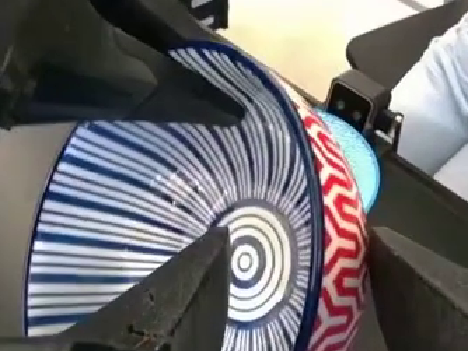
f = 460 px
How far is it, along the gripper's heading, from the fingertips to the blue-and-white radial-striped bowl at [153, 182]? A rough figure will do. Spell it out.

Six centimetres

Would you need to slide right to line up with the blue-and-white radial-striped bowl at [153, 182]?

No

